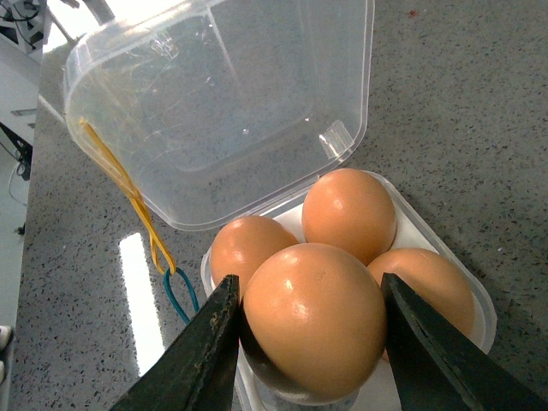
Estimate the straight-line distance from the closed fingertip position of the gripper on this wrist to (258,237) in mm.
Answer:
43

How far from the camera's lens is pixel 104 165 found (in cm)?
11.3

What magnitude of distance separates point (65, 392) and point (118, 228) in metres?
0.109

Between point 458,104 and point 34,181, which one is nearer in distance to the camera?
point 458,104

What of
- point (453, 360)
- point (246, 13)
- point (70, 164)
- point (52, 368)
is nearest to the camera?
point (453, 360)

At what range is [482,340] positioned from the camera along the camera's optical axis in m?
0.117

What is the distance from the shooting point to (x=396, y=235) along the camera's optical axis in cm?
15.4

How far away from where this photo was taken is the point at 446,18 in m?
0.293

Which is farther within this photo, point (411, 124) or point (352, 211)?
point (411, 124)

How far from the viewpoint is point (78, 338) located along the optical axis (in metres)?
0.206

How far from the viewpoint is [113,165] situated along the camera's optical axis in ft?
0.384

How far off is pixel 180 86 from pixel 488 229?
0.167m

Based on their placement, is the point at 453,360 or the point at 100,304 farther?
the point at 100,304

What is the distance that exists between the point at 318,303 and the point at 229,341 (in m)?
0.023

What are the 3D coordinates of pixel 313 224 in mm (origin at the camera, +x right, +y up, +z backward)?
(17, -7, -148)

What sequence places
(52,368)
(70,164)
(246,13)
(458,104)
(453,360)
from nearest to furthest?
(453,360) < (246,13) < (52,368) < (458,104) < (70,164)

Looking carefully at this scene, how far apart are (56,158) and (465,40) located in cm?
37.9

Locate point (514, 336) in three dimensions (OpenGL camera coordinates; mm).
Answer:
(105, -55, -148)

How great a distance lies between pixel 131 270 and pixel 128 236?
0.029m

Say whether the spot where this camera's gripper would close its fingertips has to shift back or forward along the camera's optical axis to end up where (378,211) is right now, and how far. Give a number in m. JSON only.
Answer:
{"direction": "forward", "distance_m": 0.041}

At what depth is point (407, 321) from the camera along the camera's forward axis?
79mm

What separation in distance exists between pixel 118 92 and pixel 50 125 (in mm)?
324

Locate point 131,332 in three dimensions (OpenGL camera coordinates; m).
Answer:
(-0.084, -0.072, -0.198)

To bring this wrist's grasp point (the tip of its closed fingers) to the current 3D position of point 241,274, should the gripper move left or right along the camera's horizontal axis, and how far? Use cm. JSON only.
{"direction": "left", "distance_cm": 2.1}

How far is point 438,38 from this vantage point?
28.0 centimetres

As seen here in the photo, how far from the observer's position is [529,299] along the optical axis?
15.4cm

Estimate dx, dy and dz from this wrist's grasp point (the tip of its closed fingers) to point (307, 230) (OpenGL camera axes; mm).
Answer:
(7, 13, -52)
